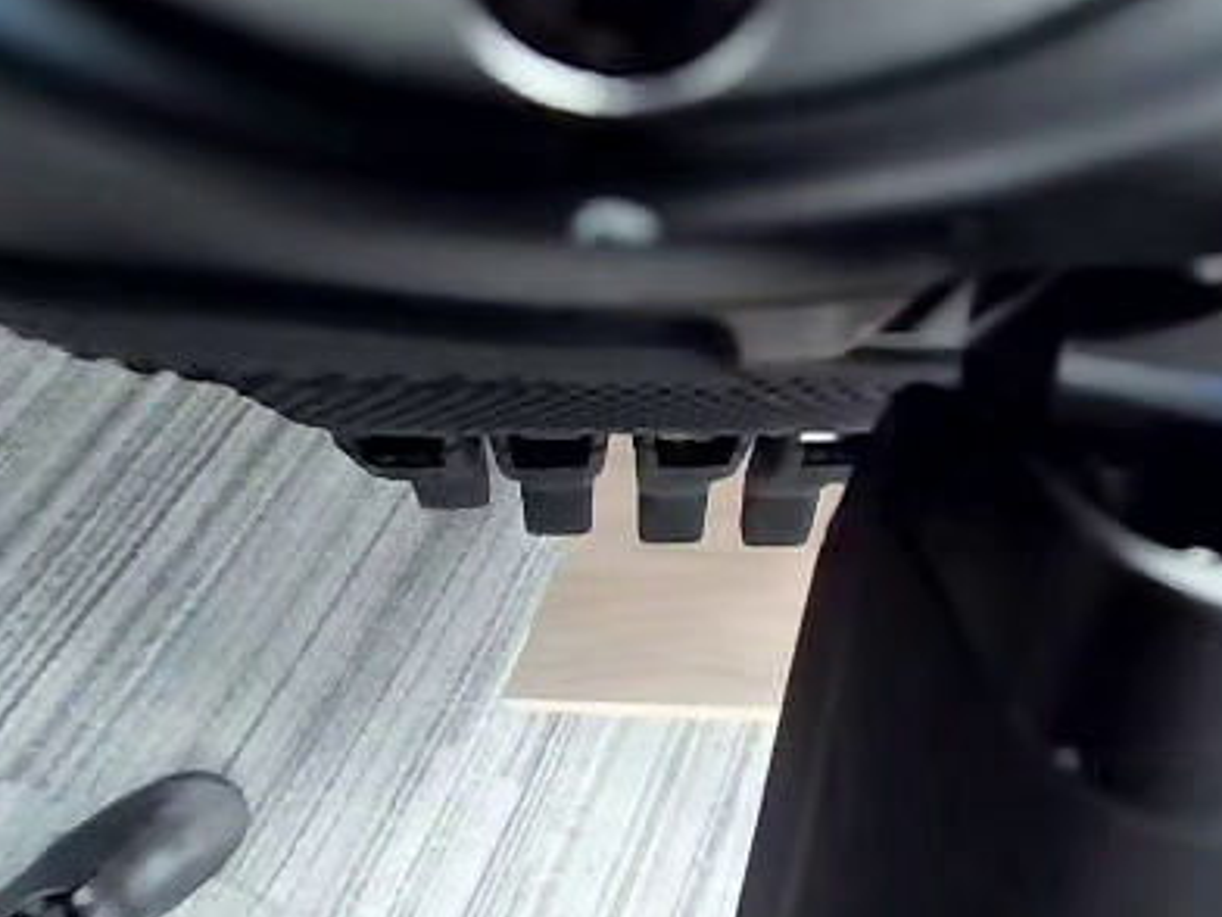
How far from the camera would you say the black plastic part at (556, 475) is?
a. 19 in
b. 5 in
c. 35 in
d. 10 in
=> b
